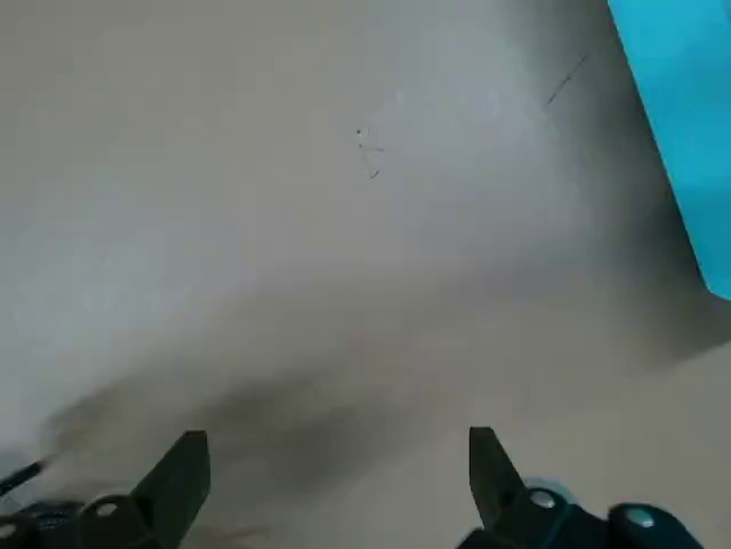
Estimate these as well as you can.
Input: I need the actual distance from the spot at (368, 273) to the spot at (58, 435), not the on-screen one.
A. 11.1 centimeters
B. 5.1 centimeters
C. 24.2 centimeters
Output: C
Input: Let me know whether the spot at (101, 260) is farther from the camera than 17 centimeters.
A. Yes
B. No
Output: A
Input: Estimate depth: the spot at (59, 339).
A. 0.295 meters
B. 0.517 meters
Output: A
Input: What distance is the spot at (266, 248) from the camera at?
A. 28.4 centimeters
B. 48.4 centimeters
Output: A
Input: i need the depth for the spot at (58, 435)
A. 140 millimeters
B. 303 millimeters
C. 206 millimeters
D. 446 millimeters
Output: B
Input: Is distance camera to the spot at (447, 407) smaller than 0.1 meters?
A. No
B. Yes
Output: A
